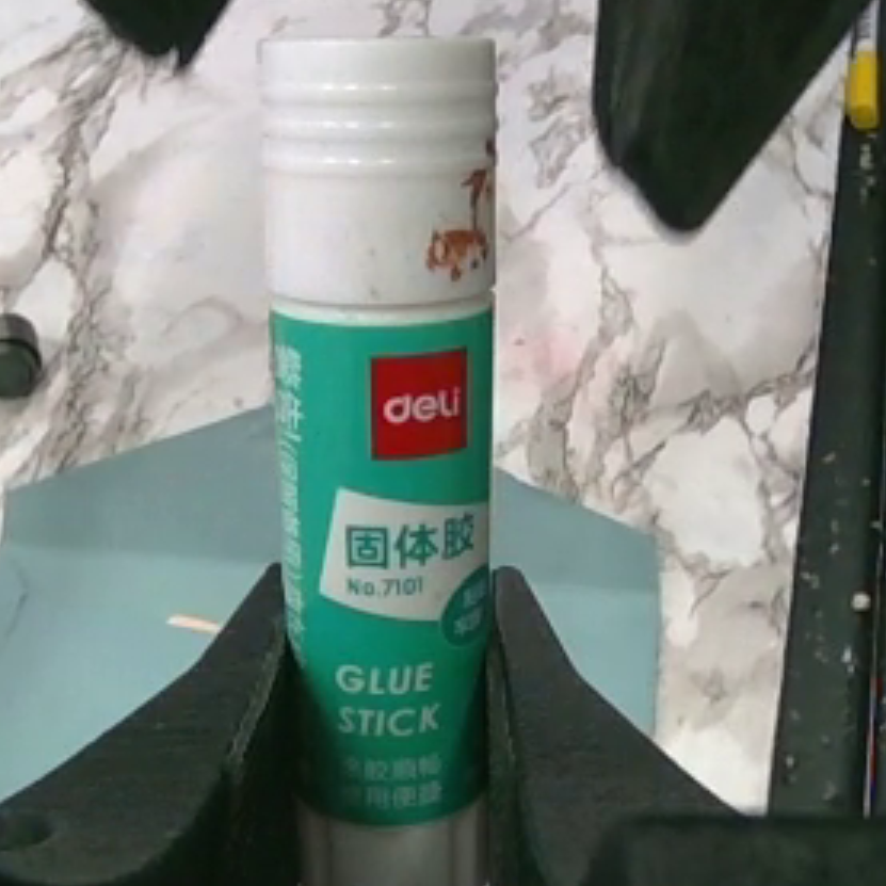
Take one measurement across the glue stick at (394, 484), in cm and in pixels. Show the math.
Real size ~ 1.8 cm
Edges: (279, 484), (487, 484)
Apparent size = 487 - 279 = 208 px
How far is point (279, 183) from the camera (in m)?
0.103
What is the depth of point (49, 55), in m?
0.579
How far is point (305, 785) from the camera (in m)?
0.085
